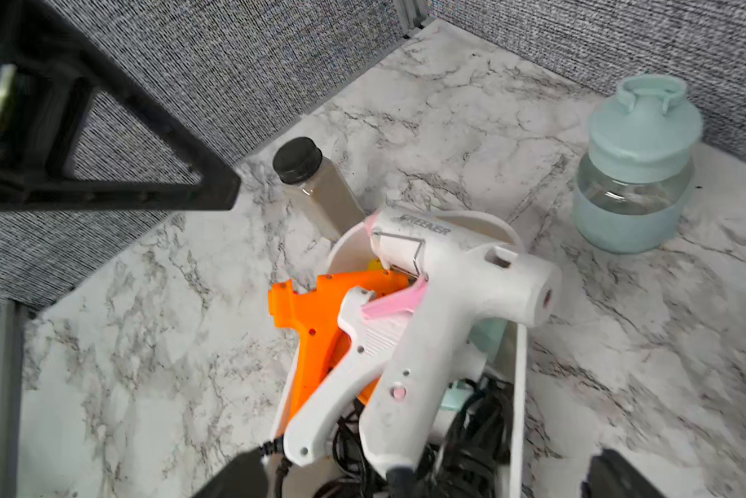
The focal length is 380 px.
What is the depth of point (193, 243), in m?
0.490
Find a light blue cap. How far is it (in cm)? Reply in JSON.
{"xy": [644, 123], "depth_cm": 24.5}
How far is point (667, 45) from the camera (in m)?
0.365
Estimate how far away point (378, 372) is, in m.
0.237
